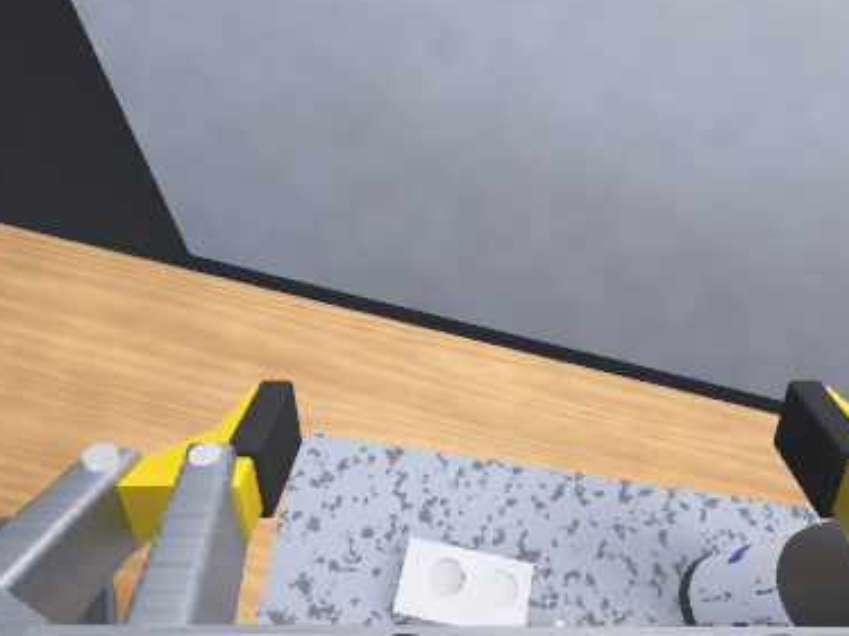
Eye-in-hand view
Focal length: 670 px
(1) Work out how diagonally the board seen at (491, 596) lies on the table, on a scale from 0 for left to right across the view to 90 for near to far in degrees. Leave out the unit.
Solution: 13
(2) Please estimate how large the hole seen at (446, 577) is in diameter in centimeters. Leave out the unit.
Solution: 2.1
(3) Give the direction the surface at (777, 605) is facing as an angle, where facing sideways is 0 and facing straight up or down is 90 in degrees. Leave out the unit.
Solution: 0
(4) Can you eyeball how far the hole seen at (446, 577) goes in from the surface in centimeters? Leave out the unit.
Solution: 0.6
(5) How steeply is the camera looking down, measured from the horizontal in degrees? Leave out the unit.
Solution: 63
